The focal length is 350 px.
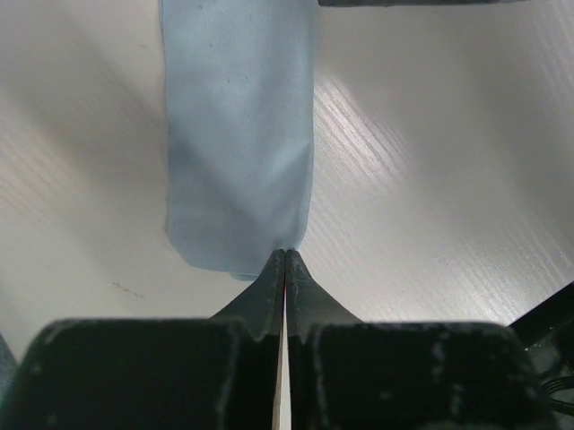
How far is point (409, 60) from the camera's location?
162 mm

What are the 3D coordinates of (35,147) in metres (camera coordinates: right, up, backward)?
(-0.117, 0.032, -0.159)

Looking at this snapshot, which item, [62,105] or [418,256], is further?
[418,256]

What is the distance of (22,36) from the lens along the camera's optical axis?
0.482 feet

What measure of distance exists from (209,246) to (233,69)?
0.086 m

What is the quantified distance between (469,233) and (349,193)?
71 millimetres

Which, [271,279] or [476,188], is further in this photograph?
[476,188]

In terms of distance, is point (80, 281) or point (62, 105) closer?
point (62, 105)

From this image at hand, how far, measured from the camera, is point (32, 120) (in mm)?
156

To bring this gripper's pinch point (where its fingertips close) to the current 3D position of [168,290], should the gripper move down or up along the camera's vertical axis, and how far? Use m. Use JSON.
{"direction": "down", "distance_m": 0.021}

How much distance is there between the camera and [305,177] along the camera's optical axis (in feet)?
0.566

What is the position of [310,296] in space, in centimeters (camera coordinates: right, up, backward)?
(0.6, -2.1, -9.4)

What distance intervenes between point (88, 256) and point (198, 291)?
57 mm

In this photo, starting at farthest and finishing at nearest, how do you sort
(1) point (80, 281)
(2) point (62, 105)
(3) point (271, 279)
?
1. (1) point (80, 281)
2. (2) point (62, 105)
3. (3) point (271, 279)

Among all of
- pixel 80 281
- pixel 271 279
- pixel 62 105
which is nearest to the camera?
pixel 271 279

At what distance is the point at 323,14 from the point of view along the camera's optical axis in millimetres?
153

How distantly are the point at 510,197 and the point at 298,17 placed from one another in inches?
5.55

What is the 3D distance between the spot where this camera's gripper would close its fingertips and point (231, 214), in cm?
4.1

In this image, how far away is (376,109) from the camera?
167mm

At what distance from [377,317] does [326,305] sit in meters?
0.121

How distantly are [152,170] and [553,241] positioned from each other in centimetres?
21.8

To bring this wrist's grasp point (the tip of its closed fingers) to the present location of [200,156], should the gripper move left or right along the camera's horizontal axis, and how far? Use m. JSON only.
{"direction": "left", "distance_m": 0.040}

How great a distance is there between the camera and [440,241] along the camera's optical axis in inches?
7.40

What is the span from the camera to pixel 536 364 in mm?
213

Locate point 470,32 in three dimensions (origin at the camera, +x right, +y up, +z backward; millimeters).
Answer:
(83, 86, -160)

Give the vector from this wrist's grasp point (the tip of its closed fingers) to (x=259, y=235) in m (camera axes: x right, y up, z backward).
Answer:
(-0.014, 0.009, -0.028)

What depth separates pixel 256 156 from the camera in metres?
0.166
